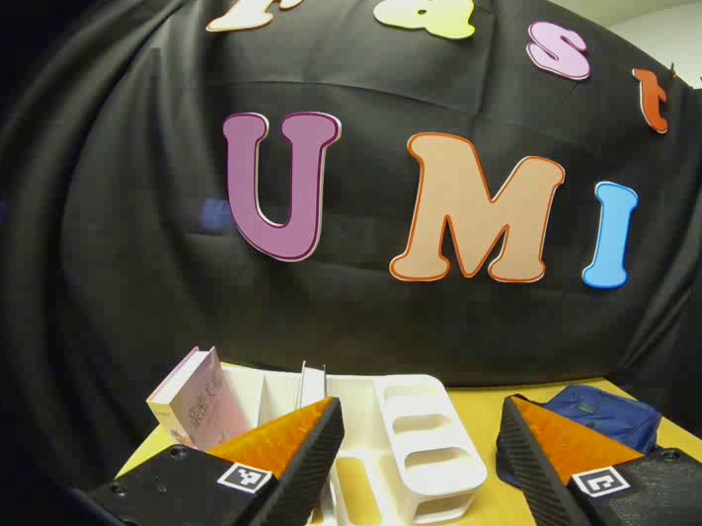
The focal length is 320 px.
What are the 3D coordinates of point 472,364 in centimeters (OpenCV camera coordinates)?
(27.4, 27.4, 66.4)

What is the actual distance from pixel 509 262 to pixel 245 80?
2.262 feet

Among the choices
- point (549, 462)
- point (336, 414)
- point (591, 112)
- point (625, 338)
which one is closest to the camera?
point (549, 462)

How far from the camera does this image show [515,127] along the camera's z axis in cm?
51.2

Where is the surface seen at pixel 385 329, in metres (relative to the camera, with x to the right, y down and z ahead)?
(0.069, 0.158, 0.649)

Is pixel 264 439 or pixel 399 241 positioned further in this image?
pixel 399 241

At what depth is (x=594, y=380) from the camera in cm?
68.5

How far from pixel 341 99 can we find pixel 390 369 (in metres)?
0.653

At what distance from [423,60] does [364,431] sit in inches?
30.12

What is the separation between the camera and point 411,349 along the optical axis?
26.07 inches

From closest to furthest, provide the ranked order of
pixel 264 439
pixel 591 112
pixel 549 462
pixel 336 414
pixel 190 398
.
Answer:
pixel 549 462 < pixel 264 439 < pixel 336 414 < pixel 190 398 < pixel 591 112

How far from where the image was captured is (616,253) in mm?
572

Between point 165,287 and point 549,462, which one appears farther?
point 165,287

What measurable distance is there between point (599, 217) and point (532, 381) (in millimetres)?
511

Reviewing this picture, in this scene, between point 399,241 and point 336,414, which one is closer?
point 336,414

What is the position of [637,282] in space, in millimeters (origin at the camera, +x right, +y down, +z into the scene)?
(756, 59, 589)

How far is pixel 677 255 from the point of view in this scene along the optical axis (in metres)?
0.573

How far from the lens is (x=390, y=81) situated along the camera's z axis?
50.2 cm

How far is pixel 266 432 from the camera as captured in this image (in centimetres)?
10.8

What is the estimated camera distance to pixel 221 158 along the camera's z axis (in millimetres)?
566

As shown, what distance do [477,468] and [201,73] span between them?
0.900 m

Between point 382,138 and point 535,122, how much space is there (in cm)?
32.3

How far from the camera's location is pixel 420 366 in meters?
0.677
